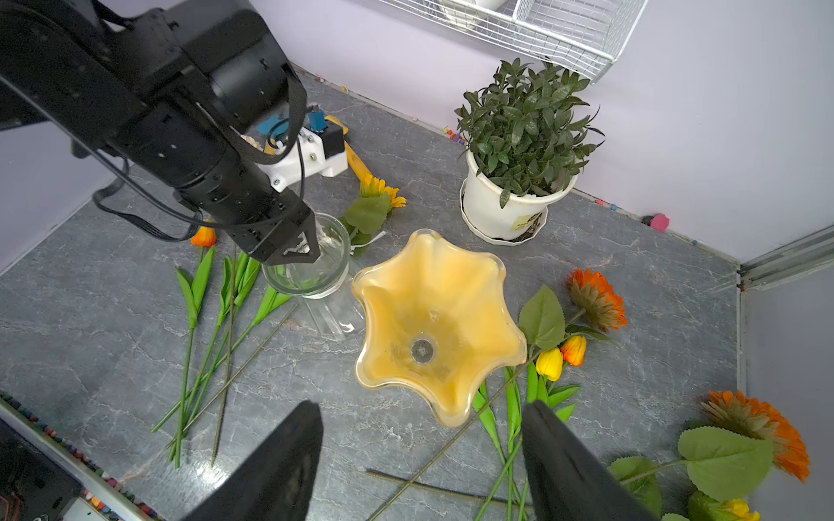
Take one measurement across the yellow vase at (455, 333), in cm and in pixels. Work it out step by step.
Physical span: about 15.0 cm
Edges: (353, 283), (518, 364)
Apparent span = sqrt((518 - 353)^2 + (364 - 283)^2) = 184 px
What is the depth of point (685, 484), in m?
0.398
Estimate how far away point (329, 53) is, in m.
0.640
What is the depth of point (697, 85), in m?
0.396
